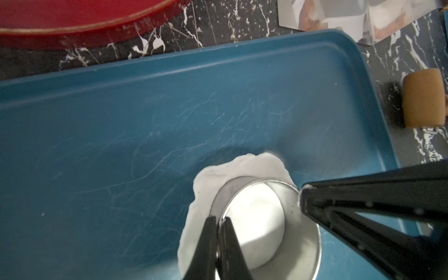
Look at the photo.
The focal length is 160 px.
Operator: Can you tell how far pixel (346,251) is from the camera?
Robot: 146 mm
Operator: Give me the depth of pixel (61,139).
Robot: 100 mm
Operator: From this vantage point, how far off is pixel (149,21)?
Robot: 119 mm
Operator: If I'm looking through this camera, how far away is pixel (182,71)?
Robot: 125 mm
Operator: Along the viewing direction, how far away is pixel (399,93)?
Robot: 208 mm
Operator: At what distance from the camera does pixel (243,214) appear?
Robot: 123 mm
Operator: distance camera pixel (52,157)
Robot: 98 mm
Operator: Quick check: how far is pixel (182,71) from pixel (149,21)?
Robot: 41 mm
